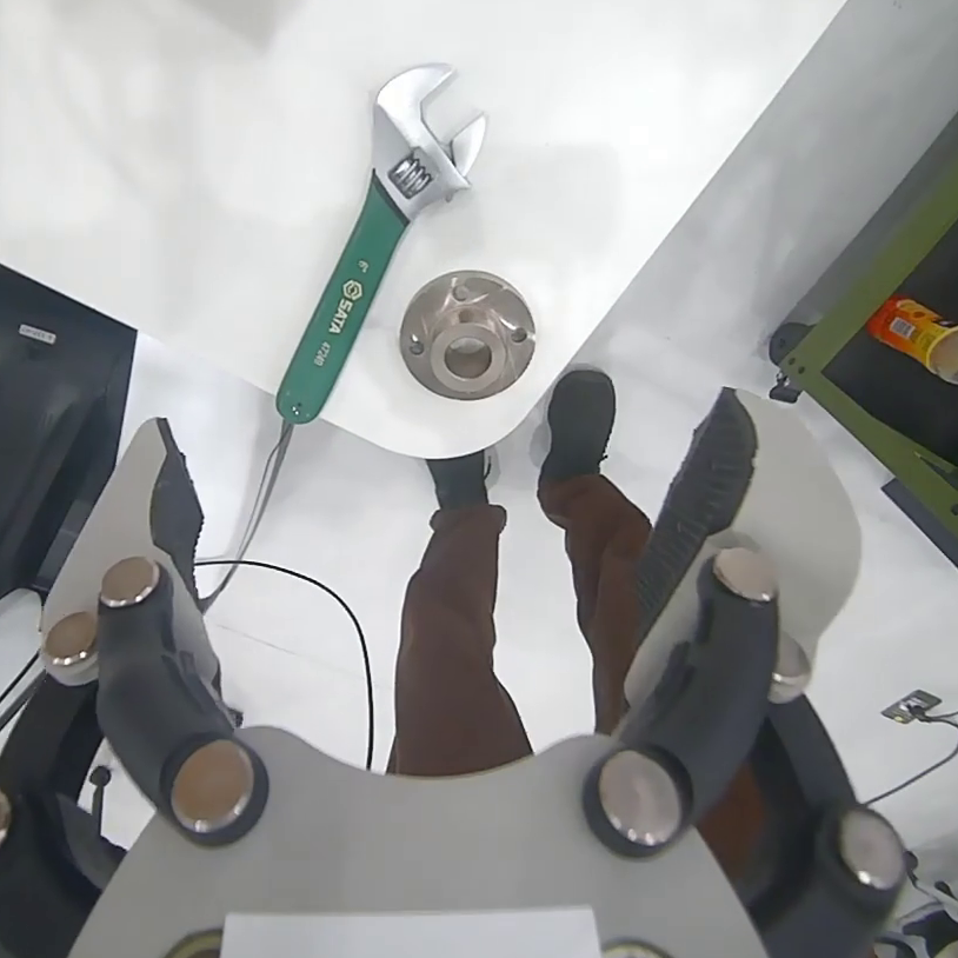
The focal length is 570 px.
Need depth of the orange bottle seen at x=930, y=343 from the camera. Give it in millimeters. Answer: I'd say 649mm.
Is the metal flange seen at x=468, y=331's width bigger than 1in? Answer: Yes
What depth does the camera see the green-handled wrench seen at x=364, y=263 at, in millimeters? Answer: The green-handled wrench seen at x=364, y=263 sits about 220mm away.
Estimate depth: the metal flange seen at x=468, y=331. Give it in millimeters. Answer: 227mm, roughly.
